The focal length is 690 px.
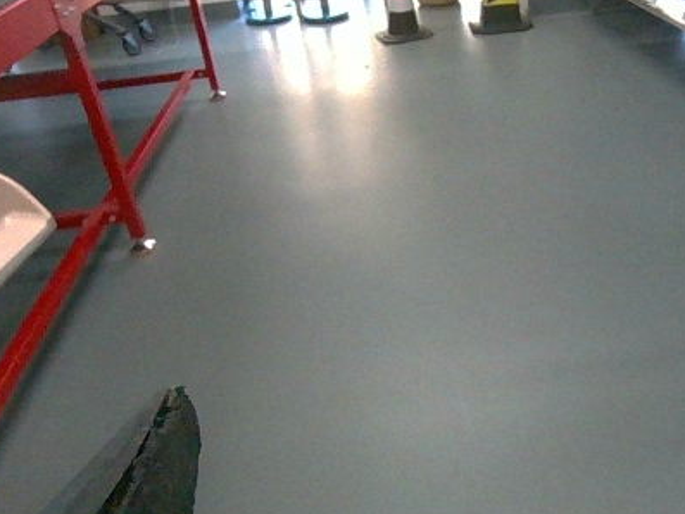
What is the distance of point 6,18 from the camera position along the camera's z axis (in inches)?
57.31

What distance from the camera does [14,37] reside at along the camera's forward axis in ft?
4.83

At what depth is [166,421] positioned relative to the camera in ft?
0.30

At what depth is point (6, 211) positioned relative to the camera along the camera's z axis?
12.08 inches
